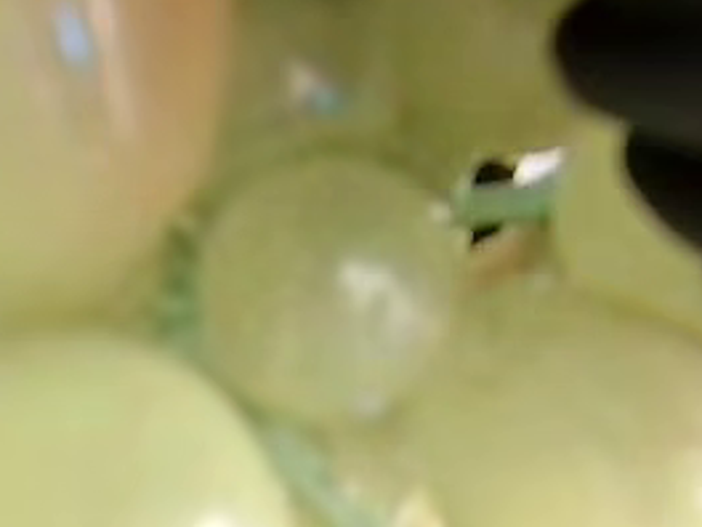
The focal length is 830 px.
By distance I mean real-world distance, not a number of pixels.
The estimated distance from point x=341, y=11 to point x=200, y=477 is 4 centimeters.
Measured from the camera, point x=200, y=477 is 6 centimeters away.
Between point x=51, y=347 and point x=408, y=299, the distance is 3 centimeters.
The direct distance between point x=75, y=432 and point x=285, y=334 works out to 2 centimeters.
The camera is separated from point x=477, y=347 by 7 centimeters.
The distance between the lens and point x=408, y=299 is 7 centimeters.
